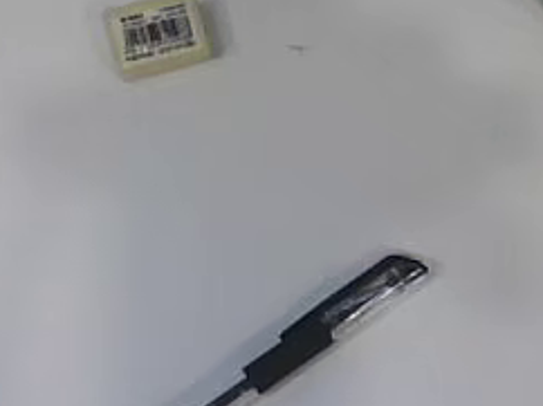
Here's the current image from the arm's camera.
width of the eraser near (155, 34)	3.1 cm.
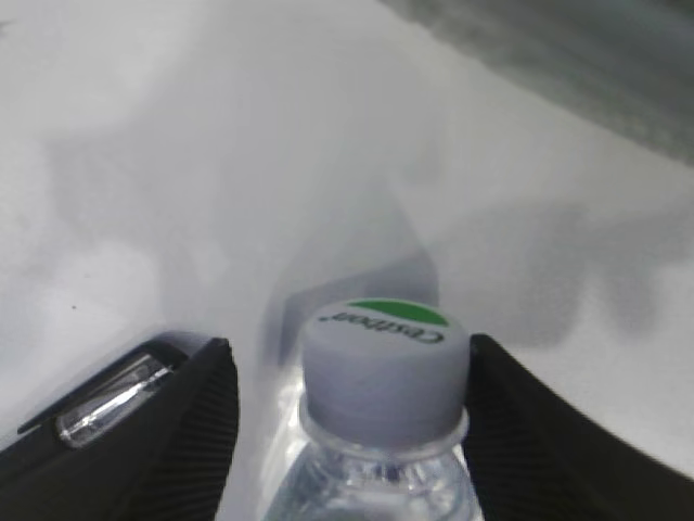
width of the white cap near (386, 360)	3.0 cm.
